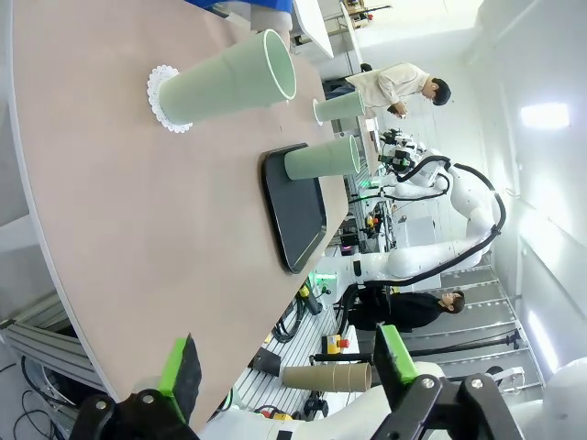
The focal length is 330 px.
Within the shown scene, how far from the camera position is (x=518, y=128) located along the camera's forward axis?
3.396m

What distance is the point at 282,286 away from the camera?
65.7 centimetres

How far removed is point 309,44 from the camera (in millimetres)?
3902

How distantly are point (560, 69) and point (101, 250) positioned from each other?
350.8 cm

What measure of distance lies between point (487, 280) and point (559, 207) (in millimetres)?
2561

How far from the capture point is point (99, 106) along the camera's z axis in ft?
0.953

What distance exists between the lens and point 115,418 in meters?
0.080

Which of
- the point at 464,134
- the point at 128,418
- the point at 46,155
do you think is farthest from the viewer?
the point at 464,134

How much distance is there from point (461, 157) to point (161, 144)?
5.437m

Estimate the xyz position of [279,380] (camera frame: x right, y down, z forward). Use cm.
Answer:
(-4.5, 45.1, 89.1)

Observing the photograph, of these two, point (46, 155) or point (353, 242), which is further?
point (353, 242)

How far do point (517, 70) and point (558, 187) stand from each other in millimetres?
1425

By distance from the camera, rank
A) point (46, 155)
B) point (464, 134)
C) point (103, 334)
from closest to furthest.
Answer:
point (46, 155) < point (103, 334) < point (464, 134)

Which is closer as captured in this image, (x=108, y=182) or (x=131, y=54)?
(x=108, y=182)

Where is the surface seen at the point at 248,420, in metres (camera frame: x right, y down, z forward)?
(-0.088, 0.368, 0.550)

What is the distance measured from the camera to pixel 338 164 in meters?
0.690

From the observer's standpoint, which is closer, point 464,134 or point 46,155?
point 46,155

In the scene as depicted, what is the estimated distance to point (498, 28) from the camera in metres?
2.925

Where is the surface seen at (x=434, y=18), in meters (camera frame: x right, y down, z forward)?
(1.717, -2.540, 3.295)

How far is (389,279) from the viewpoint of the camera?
3.849ft

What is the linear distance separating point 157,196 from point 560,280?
401.8 centimetres

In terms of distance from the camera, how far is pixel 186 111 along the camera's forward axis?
1.253 ft
